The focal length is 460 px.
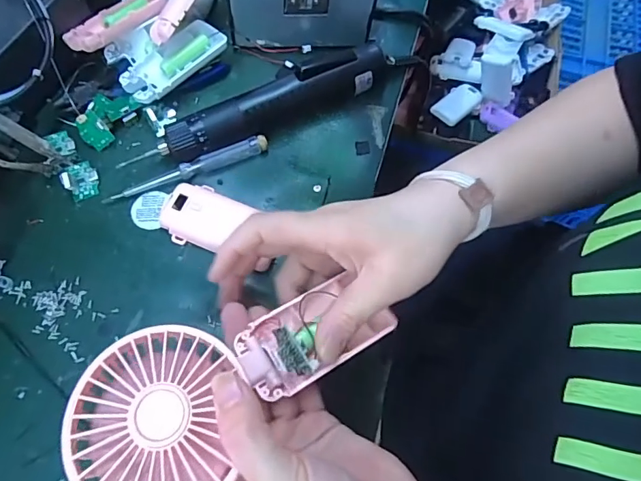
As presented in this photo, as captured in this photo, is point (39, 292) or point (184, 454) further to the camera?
point (39, 292)

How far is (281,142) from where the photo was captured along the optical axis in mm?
397

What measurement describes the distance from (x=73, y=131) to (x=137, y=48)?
9.5 centimetres

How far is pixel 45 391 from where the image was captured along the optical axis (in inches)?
12.48

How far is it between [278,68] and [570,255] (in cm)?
28.3

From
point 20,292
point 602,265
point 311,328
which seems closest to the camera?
point 602,265

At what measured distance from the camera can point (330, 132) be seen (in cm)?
40.0

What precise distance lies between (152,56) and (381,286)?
0.286 metres

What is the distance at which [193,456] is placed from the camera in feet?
0.724

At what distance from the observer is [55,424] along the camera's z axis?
0.311 meters

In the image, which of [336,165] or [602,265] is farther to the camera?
[336,165]

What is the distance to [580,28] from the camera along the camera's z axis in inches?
34.86

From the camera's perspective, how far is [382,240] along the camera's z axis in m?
0.267

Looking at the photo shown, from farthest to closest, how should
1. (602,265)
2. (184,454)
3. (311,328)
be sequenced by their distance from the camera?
1. (311,328)
2. (602,265)
3. (184,454)

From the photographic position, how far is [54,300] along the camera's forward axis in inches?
13.20

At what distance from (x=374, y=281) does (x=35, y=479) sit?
0.823 feet

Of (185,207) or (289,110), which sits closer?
(185,207)

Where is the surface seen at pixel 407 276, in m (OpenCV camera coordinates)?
(0.048, 0.019, 0.275)

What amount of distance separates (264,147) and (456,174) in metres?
0.163

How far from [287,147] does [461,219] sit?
170 mm

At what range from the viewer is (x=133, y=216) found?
0.359 meters

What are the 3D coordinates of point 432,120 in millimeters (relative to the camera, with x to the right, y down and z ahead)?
(177, -195, 751)

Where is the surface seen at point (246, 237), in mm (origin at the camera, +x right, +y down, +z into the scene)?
(-44, -2, 268)
